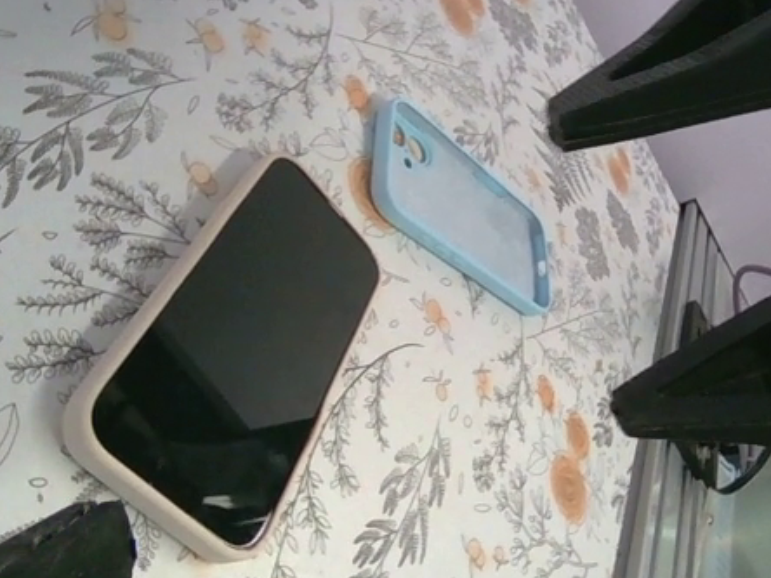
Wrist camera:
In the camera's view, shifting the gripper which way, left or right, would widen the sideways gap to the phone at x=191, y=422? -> right
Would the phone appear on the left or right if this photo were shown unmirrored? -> left
